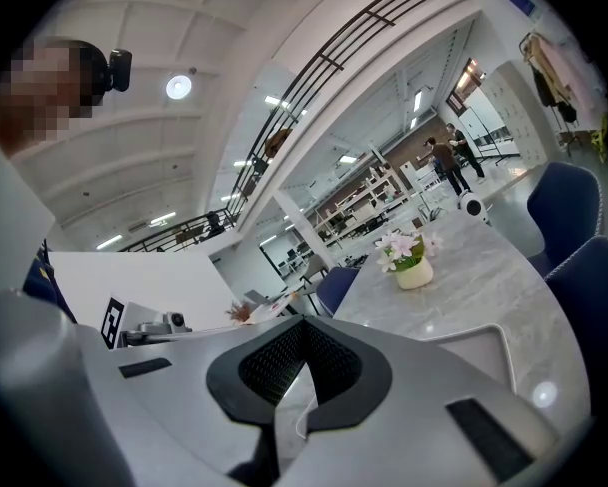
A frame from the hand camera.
Query: What's the as-the-crow-flies distance from the point at <245, 316> to the point at <356, 294>? (in centimetres) Leave out the unit.
Result: 92
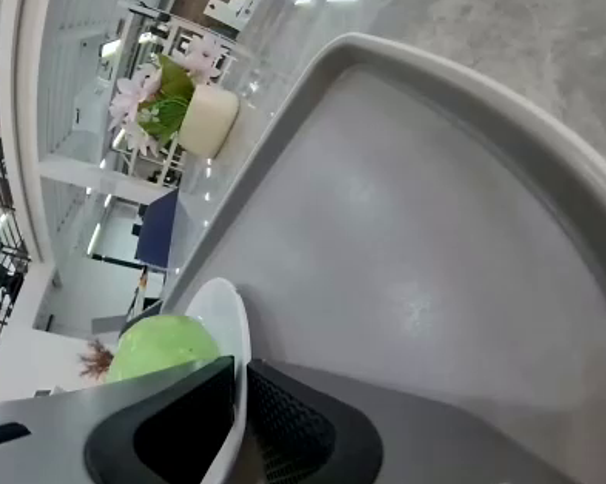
Query: What's the as-the-crow-flies distance from the point at <50, 352> to the point at <37, 167>? (in centimetres) Leave out the unit.
Result: 228
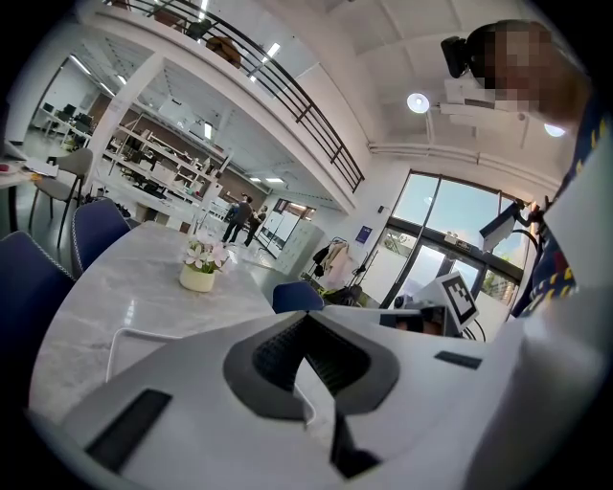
Query: What's the as-the-crow-flies distance from the point at <382, 151> to the point at <220, 217>? (in centimetres) Leave out the unit.
Result: 561
